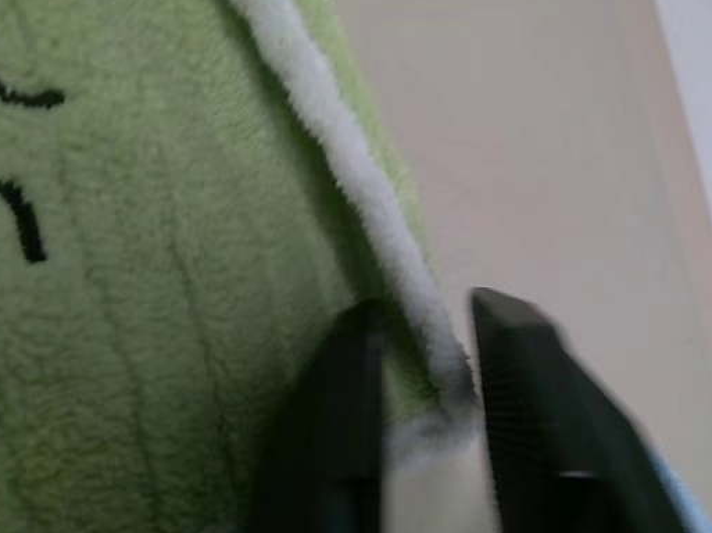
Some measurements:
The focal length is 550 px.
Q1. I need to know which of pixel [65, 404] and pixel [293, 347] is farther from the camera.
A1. Pixel [293, 347]

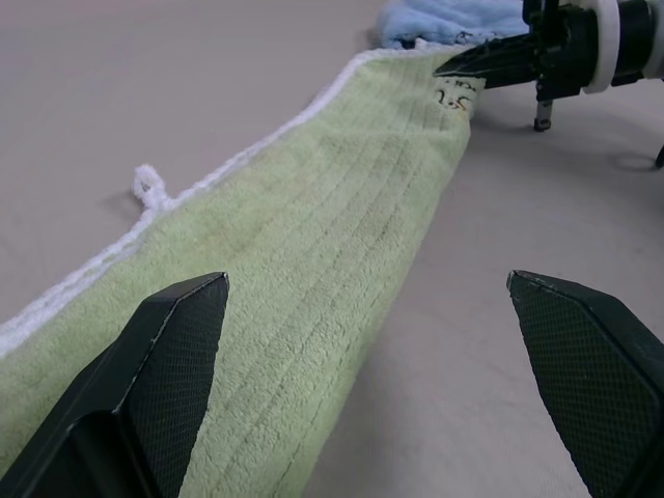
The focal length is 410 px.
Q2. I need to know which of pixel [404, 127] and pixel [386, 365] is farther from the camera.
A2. Pixel [404, 127]

